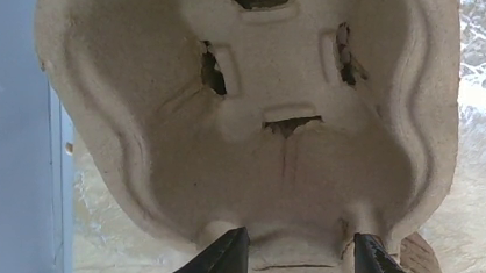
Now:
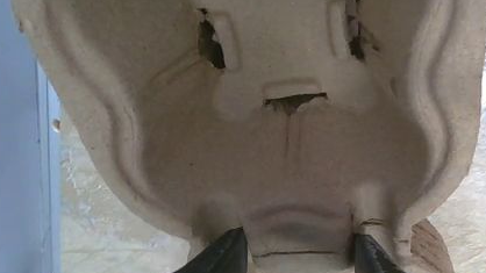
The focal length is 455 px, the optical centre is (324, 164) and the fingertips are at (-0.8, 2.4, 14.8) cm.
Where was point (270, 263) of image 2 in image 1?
out of view
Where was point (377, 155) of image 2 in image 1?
[371, 174]
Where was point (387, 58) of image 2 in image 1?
[373, 87]
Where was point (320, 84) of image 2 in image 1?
[315, 108]
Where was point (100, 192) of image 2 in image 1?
[111, 211]
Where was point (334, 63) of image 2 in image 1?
[327, 89]
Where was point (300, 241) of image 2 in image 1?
[297, 255]
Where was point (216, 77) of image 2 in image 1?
[218, 103]
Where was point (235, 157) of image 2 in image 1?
[240, 178]
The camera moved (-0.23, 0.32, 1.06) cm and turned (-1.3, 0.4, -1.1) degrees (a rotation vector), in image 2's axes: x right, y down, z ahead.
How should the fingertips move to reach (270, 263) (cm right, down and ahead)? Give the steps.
Match in image 1: out of view, so can't triangulate
Estimated depth ≈ 14.3 cm
Right of the camera = (x - centre x) × depth / focal length = (270 - 324) × 14.3 / 455 = -1.7 cm
Down from the camera = (y - centre y) × depth / focal length = (263 - 164) × 14.3 / 455 = 3.1 cm
Offset = (right, down, depth) - fingertips = (-1.7, 3.1, 14.3) - (-0.8, 2.4, 14.8) = (-0.9, 0.7, -0.5) cm
Between the fingers? yes
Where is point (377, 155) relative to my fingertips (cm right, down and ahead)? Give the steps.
Match in image 1: (371, 174)
Lens distortion: small
Without the rotation = (371, 174) rotated by (1.3, -0.4, 1.1) degrees = (368, 165)
Shift in y = 165 - 155 = 10 px
Pixels from centre = 165 - 164 = 1 px
Depth = (focal length × move down - pixels from centre × move ahead) / shift = (455 × 0.32 - 1 × 1.06) / 10 = (145.6 - 1.06) / 10 = 144.54 / 10 = 14.5 cm
Right of the camera = (x - centre x) × depth / focal length = (377 - 324) × 14.5 / 455 = 1.7 cm
Down from the camera = (y - centre y) × depth / focal length = (155 - 164) × 14.5 / 455 = -0.3 cm
Offset = (right, down, depth) - fingertips = (1.7, -0.3, 14.5) - (-0.8, 2.4, 14.8) = (2.5, -2.7, -0.3) cm
Between the fingers? no
